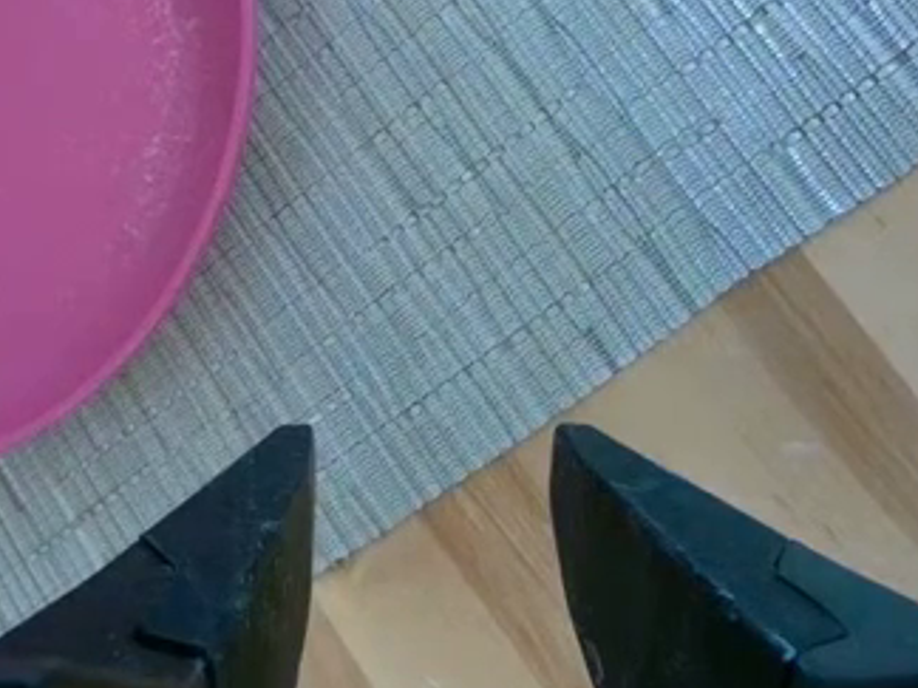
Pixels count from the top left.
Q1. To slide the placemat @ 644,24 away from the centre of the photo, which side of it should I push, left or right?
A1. left

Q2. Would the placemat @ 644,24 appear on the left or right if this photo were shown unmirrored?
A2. right

